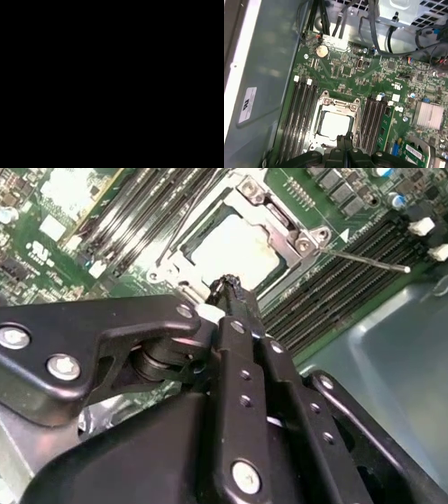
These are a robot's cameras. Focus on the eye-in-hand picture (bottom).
what is distance of the point at x=94, y=259 to the camera
Tell me briefly. -> Estimated at 21.6 centimetres.
what is distance of the point at x=396, y=352 to the camera
Tell me briefly. -> Estimated at 20.9 centimetres.
what is distance of the point at x=186, y=395 to the camera
Tell me briefly. -> Estimated at 9.1 centimetres.
what is distance of the point at x=240, y=253 to the camera
Tell me briefly. -> Estimated at 21.8 centimetres.
